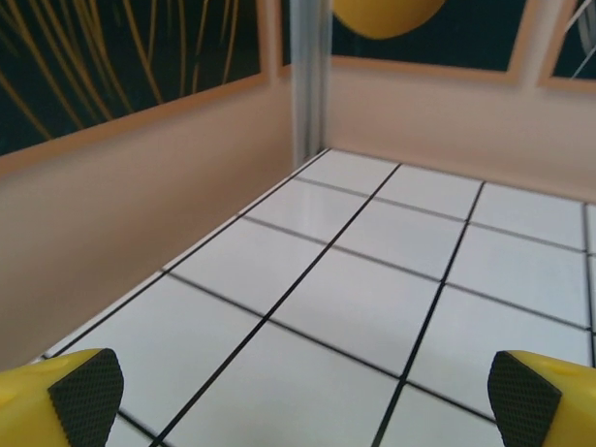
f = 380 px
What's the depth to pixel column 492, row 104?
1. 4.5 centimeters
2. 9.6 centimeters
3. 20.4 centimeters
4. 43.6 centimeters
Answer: 4
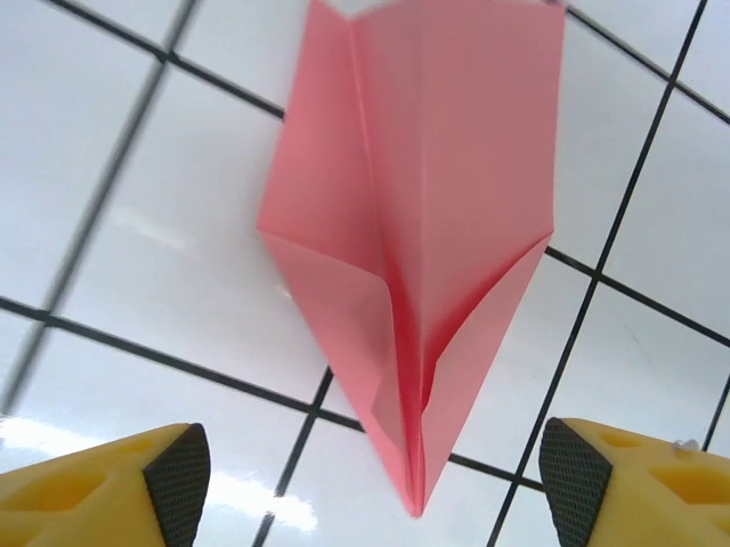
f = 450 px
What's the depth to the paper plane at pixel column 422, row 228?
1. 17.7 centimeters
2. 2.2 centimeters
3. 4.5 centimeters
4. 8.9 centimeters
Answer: 1
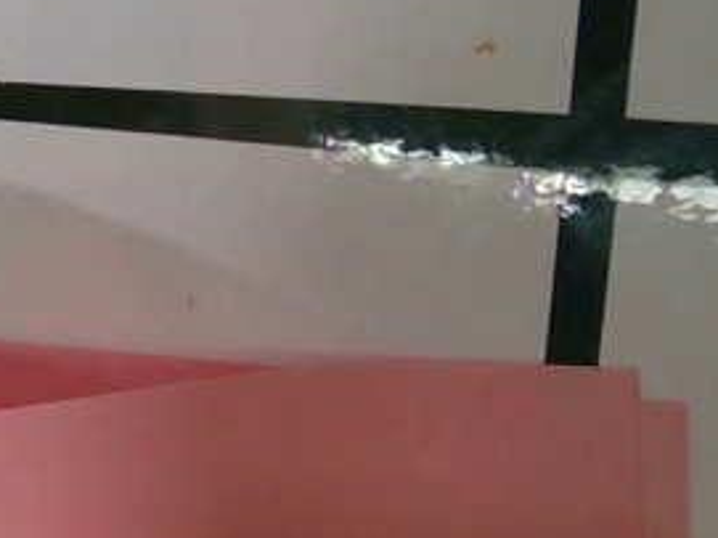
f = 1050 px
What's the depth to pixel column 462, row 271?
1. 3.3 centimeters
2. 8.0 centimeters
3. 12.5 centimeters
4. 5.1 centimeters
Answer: 2
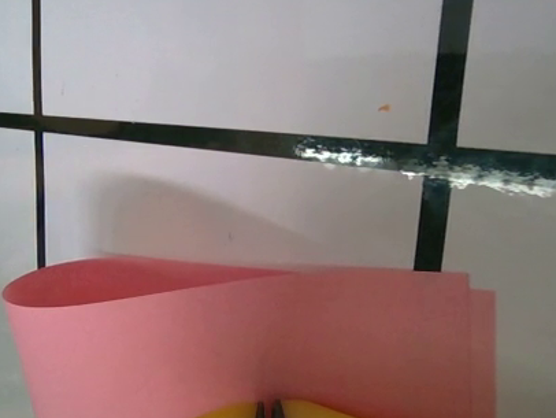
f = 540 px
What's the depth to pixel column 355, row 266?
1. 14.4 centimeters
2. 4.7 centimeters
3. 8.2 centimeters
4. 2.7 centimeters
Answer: 3
